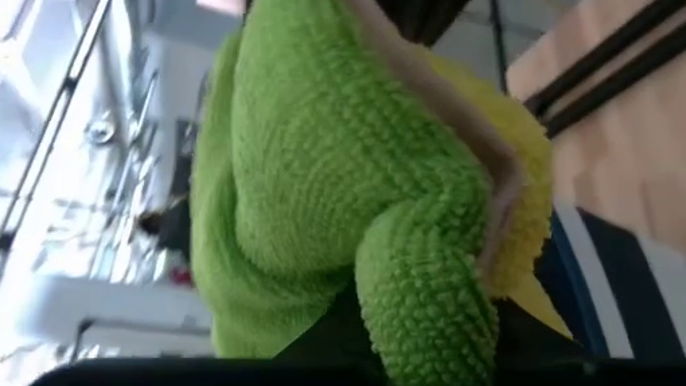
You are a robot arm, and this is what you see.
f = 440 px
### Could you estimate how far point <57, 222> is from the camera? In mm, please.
Around 3556 millimeters

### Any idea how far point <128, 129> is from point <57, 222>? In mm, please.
Around 911 millimeters

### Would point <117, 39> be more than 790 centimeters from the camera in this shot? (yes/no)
No

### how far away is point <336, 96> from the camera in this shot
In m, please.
Around 0.072 meters

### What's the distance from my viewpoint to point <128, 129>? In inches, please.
Around 147.9 inches

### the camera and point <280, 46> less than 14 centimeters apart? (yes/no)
Yes

